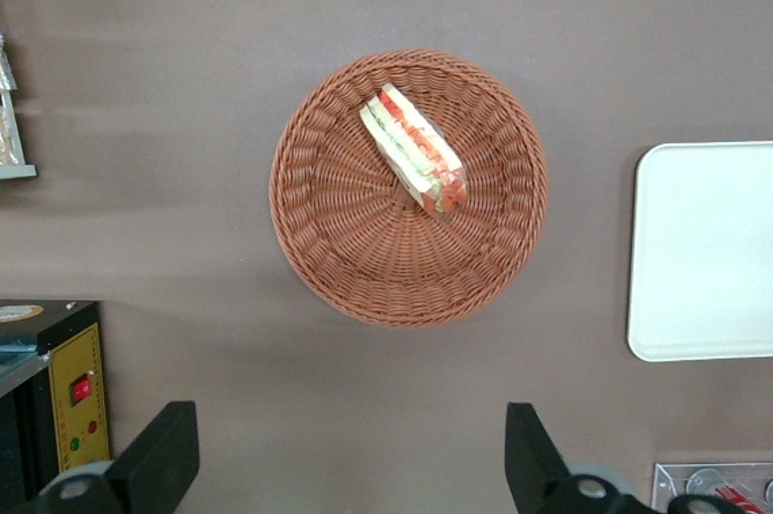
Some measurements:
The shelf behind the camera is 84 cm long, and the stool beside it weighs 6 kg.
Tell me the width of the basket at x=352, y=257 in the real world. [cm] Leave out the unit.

29.5

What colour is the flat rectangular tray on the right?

White

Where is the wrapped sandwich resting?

The wrapped sandwich is in the round woven basket.

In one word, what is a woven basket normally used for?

Holding

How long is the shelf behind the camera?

84 cm

